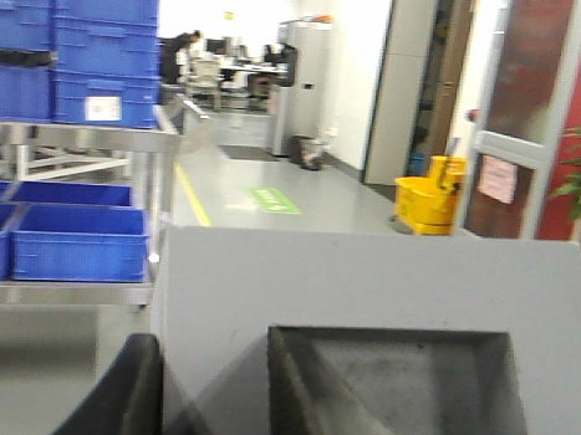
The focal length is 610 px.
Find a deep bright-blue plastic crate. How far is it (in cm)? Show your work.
Pixel: (82, 244)
Opposite edges: (14, 241), (147, 245)
Apparent span = √((147 - 14)² + (245 - 241)²) = 133 px
Actual span ≈ 41.0 cm
Depth = focal length × actual span / apparent span = 610 × 41.0 / 133 = 188.0 cm
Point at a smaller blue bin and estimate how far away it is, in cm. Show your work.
Pixel: (85, 194)
Opposite edges: (15, 190), (131, 196)
Apparent span = √((131 - 15)² + (196 - 190)²) = 116 px
Actual span ≈ 44.8 cm
Depth = focal length × actual span / apparent span = 610 × 44.8 / 116 = 235.6 cm
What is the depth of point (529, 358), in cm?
12.8
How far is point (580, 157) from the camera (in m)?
3.049
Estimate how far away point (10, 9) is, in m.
1.778
